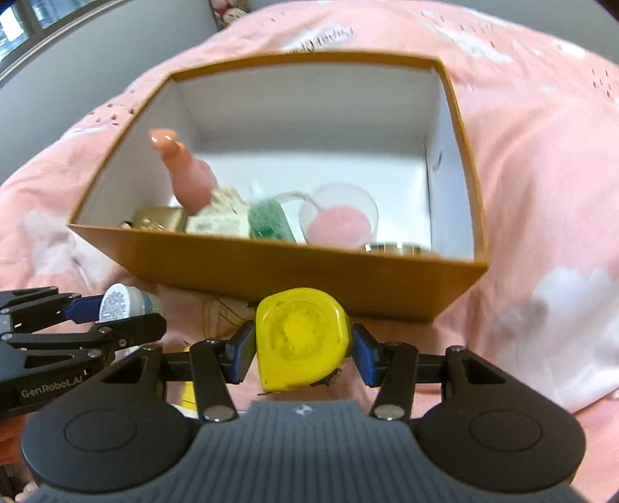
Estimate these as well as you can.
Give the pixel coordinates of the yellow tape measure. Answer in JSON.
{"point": [302, 336]}
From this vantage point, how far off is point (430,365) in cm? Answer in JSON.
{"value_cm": 8.4}
